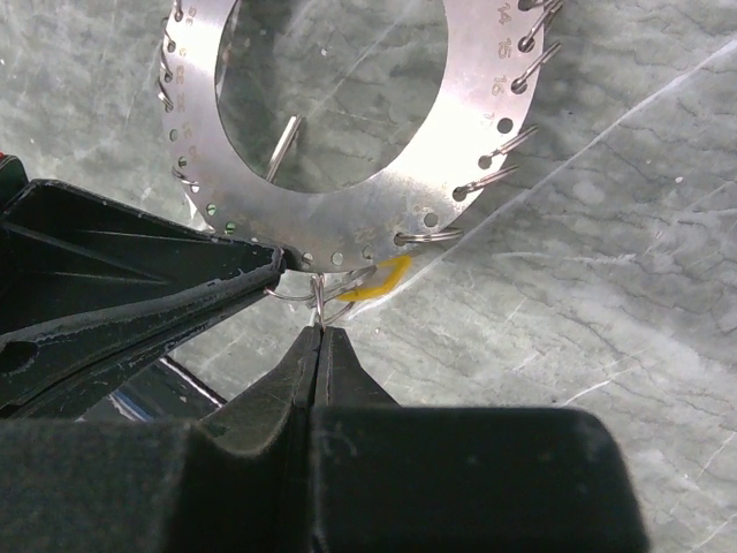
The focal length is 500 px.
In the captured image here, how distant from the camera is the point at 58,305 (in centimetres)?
13.6

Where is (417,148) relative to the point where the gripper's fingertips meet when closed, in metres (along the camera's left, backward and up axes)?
(-0.028, -0.005, 0.057)

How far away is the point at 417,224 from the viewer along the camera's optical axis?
157mm

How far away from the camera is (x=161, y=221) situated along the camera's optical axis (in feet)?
0.528

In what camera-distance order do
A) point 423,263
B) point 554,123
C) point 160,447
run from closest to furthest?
point 160,447
point 554,123
point 423,263

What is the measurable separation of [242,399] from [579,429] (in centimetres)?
6.9

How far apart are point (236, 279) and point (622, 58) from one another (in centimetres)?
13.4

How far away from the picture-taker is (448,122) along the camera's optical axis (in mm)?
150

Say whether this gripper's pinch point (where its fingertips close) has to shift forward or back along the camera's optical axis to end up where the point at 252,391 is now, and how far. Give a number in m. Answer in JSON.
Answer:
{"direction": "back", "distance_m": 0.056}

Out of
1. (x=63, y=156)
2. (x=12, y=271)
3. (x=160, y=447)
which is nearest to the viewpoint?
(x=160, y=447)

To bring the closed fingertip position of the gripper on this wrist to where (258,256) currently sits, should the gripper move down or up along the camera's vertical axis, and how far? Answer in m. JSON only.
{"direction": "up", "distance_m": 0.025}

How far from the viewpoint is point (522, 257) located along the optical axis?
18.8 cm

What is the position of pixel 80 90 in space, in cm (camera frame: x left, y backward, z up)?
(15.2, -25.3, 9.8)

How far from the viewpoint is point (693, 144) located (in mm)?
153

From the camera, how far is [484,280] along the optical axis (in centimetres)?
19.8

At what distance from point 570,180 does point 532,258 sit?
0.102 feet

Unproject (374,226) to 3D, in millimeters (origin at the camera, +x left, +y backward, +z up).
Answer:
(-2, -162, 16)

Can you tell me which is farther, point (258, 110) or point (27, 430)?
point (258, 110)

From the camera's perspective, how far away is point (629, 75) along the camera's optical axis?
0.501 feet

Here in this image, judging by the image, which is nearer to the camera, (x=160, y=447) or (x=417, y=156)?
(x=160, y=447)

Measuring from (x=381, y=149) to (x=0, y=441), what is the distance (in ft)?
0.579

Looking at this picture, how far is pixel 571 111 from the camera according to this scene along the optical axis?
0.163 metres

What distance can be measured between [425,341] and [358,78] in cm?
11.1

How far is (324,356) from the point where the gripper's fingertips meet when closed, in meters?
0.035

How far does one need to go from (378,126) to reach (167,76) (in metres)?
0.084

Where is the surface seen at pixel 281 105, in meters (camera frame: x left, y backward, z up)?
(0.036, -0.204, 0.071)

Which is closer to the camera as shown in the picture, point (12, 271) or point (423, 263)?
point (12, 271)
